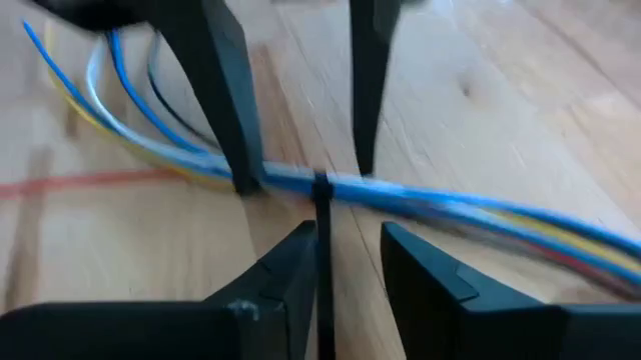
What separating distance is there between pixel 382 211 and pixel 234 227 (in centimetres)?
5.6

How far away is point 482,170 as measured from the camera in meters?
0.130

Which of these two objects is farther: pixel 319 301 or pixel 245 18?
pixel 245 18

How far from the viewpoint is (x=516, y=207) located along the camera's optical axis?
12.1cm

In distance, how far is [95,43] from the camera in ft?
0.600

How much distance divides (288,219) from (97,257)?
7.2cm

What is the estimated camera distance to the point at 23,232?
0.125 metres

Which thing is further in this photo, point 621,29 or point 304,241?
point 621,29

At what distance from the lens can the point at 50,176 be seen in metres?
0.138

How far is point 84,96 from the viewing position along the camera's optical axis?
0.161 metres

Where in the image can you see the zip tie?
[323, 214]

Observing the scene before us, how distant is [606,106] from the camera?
14.4 cm

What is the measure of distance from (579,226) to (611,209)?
1.7 centimetres

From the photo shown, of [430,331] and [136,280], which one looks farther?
[136,280]

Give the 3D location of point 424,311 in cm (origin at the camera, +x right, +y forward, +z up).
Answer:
(2.3, 7.3, -2.9)

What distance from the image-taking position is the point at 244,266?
115mm

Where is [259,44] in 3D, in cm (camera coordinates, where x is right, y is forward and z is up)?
(-3.3, 17.5, 7.3)

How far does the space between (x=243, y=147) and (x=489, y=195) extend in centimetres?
9.3
